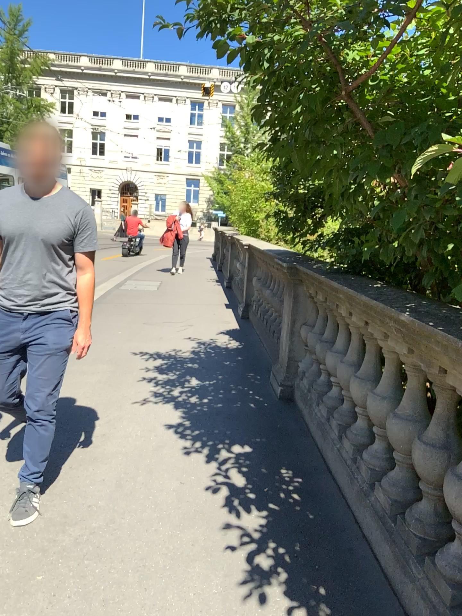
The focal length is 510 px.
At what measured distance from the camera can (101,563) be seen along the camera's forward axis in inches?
80.1

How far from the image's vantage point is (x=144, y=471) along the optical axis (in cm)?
276

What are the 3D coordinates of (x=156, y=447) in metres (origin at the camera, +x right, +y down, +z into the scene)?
(-0.45, 0.84, 3.05)

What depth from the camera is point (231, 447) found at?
3.08m

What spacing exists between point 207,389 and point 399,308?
95.5 inches

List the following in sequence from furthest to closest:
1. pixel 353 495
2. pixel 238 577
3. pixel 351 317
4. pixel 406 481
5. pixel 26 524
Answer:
pixel 351 317 > pixel 353 495 > pixel 26 524 > pixel 406 481 > pixel 238 577

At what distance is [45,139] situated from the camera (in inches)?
84.7

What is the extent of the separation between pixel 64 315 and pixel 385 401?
59.3 inches

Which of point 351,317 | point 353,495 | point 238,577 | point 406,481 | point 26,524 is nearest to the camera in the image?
point 238,577

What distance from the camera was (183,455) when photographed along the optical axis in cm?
296

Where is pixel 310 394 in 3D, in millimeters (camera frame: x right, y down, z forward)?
(545, 615, 3576)

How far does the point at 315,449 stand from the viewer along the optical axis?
309 cm

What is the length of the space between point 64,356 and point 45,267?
41 cm

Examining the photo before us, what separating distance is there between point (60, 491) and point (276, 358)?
2690mm

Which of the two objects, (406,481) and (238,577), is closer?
(238,577)

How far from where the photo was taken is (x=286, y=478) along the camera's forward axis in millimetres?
2729

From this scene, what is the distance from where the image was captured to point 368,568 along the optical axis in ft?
6.82

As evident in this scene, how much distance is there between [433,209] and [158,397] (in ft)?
8.47

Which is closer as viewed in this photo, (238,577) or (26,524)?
(238,577)

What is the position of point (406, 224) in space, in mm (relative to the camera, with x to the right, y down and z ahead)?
(725, -342, 2133)

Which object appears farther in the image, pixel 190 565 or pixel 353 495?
pixel 353 495

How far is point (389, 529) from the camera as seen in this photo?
6.72 ft

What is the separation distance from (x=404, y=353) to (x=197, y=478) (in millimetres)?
1305
